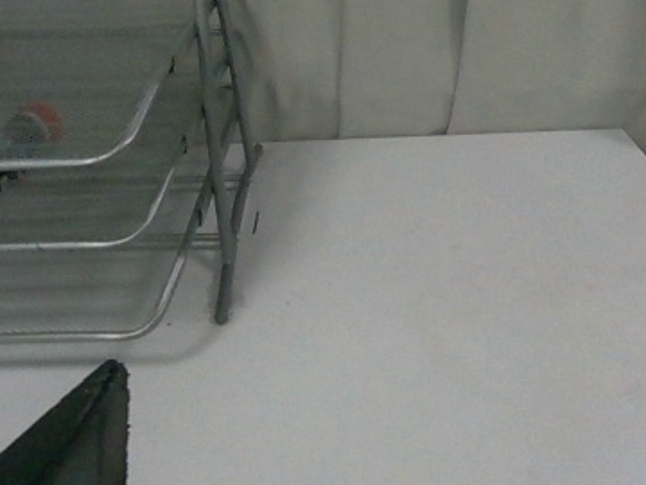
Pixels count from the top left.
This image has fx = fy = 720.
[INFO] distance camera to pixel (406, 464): 16 in
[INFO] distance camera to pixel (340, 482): 16 in
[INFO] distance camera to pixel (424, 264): 22 in
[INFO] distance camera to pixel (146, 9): 25 in
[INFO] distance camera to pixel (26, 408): 18 in
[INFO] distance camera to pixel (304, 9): 26 in
